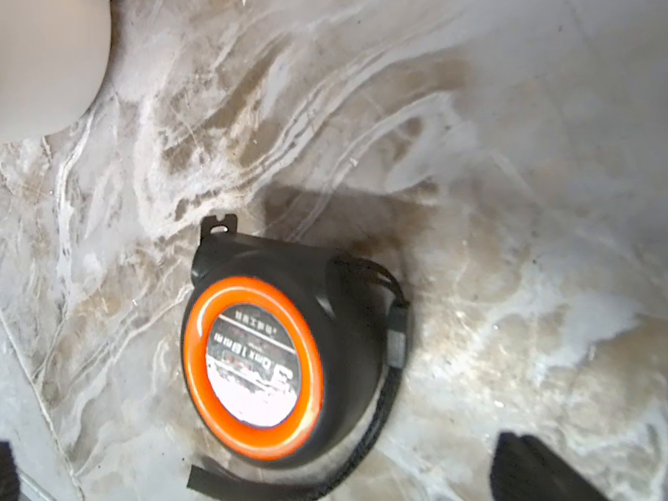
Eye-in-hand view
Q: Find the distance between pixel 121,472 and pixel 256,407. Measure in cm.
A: 12.9 centimeters
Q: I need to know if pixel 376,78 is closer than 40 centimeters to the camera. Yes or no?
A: Yes
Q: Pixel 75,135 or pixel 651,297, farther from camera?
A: Pixel 75,135
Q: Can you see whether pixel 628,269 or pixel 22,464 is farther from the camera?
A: Pixel 22,464
